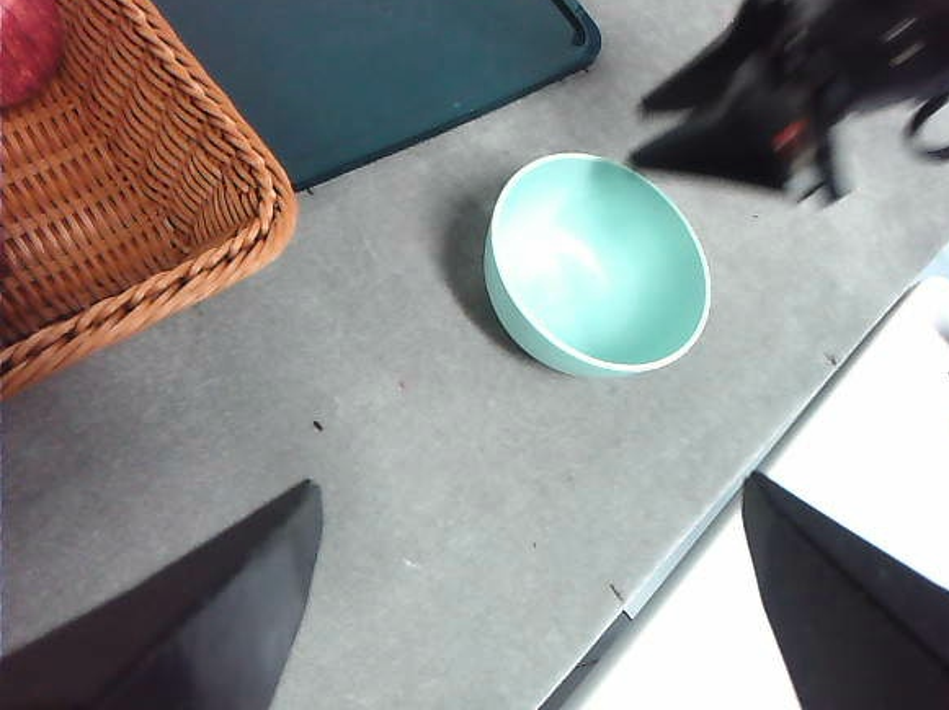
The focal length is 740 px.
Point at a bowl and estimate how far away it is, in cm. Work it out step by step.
Position in the image: (597, 261)
Endpoints: (482, 265), (708, 265)
Size in pixels = 708 − 482 = 226 px
Real size ≈ 12.0 cm
Distance = focal length × real size ÷ size in pixels = 740 × 12.0 ÷ 226 = 39.3 cm
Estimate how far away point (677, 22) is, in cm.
55.7
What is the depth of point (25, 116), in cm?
32.3
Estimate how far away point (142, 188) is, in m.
0.331
